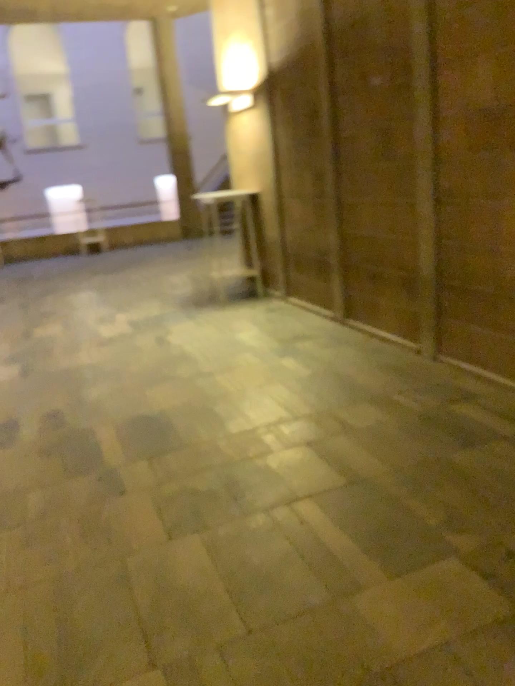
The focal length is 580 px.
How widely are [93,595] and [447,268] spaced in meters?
2.73

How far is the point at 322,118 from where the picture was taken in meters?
4.44

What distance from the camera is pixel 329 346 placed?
4.48 meters

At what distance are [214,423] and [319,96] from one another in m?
2.68

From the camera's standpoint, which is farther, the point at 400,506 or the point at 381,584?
the point at 400,506

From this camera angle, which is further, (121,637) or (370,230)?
(370,230)

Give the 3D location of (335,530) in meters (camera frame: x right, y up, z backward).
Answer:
(0.31, -0.76, -2.26)

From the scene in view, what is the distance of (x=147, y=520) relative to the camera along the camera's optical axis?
2.47 meters

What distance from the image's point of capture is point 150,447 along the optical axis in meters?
3.14

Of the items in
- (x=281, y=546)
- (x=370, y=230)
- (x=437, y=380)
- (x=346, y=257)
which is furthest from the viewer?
(x=346, y=257)

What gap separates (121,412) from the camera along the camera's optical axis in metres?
3.67

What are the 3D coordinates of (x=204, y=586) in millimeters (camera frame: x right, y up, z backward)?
(-181, -871, -2018)

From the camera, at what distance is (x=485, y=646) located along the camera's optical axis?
1.68 meters

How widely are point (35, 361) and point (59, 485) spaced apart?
7.36 ft

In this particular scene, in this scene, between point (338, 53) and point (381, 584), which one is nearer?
point (381, 584)

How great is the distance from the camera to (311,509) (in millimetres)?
2420

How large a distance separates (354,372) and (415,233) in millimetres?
1006

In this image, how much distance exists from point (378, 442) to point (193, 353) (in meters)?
2.12

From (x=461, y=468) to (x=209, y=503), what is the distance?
1.13 metres

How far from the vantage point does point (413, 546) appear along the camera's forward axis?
2.12 m

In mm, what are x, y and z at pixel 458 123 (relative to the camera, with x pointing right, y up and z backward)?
(1160, 1217, -3342)

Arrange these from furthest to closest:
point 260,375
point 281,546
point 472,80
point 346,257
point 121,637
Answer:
point 346,257 > point 260,375 > point 472,80 > point 281,546 > point 121,637

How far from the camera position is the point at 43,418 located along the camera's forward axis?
3.74 m
